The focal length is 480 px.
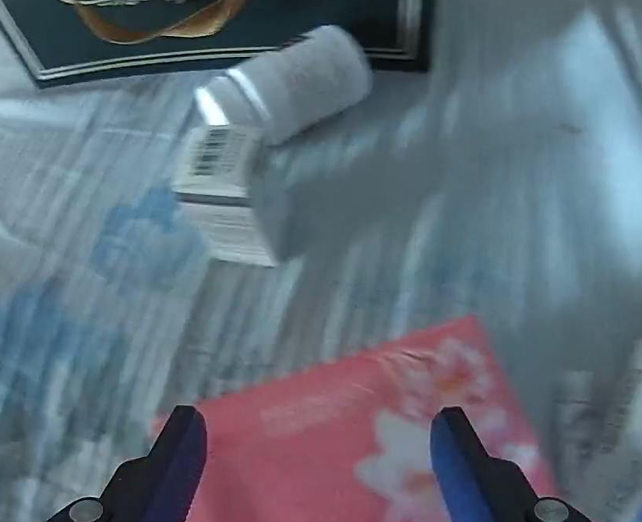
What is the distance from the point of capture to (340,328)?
7.30 inches

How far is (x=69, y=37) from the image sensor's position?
0.237 m

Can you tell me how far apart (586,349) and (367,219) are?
0.352 ft

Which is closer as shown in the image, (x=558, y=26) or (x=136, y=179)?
(x=136, y=179)

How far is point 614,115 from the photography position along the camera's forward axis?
0.219 meters

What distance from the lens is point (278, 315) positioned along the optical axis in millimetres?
189

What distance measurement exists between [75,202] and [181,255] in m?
0.072

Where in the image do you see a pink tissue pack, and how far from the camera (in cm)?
(359, 484), 11.1 cm

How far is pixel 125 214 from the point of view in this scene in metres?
0.216

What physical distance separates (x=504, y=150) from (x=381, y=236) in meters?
0.078

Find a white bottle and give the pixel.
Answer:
[289, 86]

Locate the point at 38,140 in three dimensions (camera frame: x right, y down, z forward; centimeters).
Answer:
(-16.6, -7.3, 24.4)

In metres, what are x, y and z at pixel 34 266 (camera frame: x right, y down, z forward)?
(-0.140, 0.001, 0.207)

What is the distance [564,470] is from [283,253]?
0.141 metres

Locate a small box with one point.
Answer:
[227,187]

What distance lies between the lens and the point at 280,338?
7.29 inches

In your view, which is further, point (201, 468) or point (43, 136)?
point (43, 136)

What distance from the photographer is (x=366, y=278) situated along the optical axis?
0.194 meters

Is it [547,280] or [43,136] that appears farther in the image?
[43,136]

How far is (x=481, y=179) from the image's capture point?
0.211 metres
